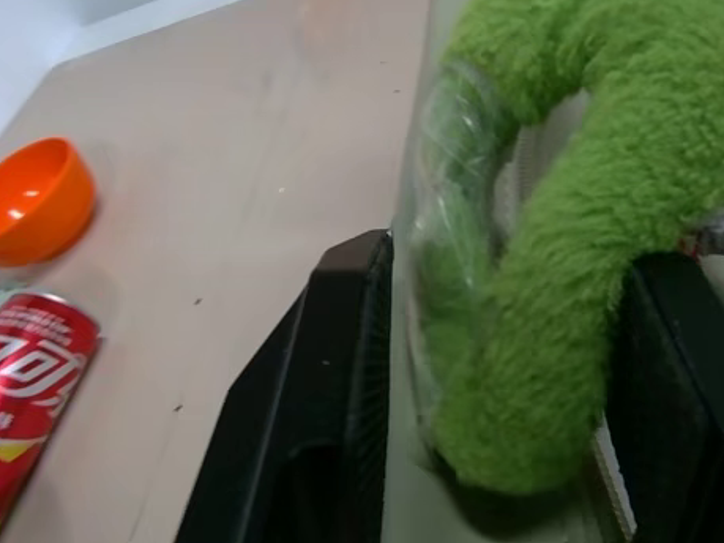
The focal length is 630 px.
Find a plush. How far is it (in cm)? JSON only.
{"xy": [589, 196], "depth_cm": 7.5}
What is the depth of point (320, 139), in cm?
43.6
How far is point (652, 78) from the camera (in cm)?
7.6
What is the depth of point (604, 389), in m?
0.076
